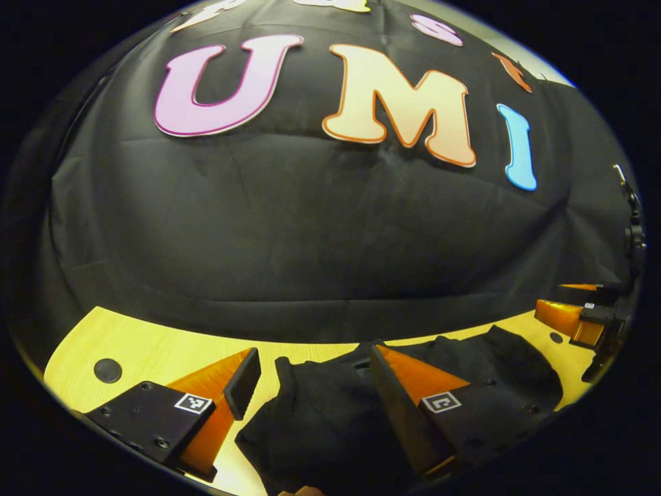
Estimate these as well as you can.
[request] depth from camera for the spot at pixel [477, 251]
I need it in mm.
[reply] around 454mm
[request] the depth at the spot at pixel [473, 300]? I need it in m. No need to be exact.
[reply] around 0.51m
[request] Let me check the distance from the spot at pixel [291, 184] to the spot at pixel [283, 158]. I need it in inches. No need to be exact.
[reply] around 2in
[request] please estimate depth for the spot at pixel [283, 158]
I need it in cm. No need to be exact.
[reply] around 33cm
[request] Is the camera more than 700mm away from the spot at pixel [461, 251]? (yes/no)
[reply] no
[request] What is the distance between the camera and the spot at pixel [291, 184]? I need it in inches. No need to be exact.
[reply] around 14in
